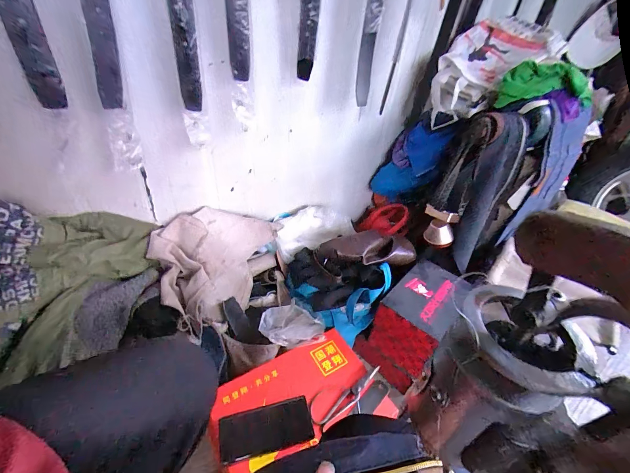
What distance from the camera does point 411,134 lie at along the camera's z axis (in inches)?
30.52

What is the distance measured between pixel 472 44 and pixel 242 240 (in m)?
0.734

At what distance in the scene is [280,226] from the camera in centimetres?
72.0

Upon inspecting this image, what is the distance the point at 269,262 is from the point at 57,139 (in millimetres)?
455

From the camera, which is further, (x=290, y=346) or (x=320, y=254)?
(x=320, y=254)

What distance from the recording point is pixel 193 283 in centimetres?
54.4

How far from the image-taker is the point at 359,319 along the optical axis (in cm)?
66.0

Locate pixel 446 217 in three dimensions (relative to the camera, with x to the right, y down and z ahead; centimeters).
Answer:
(30.5, -4.4, 67.9)

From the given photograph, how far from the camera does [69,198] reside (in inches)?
19.13

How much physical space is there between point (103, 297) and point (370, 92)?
0.628m

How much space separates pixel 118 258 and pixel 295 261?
0.354 m

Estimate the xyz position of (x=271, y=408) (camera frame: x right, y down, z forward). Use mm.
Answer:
(-77, 308, 521)

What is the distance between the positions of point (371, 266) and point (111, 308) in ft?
1.603

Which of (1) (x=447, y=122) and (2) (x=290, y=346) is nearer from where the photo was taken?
(2) (x=290, y=346)

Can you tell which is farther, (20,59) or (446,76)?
(446,76)

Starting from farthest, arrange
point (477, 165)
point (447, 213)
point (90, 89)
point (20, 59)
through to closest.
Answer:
point (447, 213) > point (477, 165) > point (90, 89) > point (20, 59)

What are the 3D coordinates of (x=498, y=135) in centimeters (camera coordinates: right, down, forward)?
(35.3, -19.5, 56.4)

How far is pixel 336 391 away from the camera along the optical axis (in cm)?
56.4

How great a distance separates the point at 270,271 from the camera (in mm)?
740

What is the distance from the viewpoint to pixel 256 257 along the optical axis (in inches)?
28.71

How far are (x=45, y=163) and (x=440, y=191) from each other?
0.726 metres

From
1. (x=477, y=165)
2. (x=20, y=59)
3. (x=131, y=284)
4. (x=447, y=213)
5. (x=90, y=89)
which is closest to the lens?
(x=20, y=59)

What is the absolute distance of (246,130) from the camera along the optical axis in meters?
0.531
